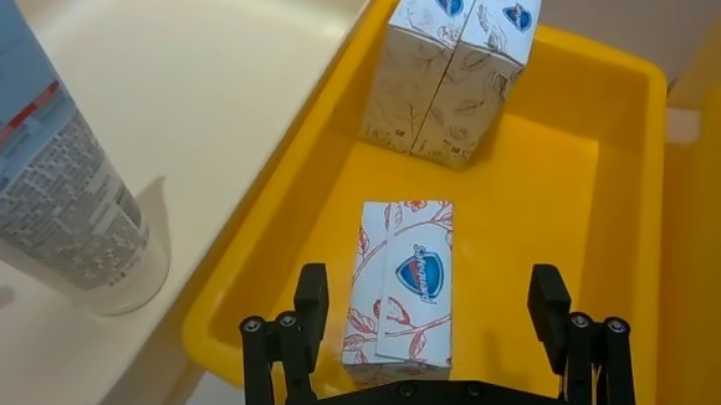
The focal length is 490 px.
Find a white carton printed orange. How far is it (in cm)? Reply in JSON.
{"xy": [399, 328], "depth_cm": 15.7}
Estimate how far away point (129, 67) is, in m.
0.342
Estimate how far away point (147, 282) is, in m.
0.244
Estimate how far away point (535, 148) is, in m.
0.333
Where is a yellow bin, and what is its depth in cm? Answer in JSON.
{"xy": [562, 188], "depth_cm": 31.9}
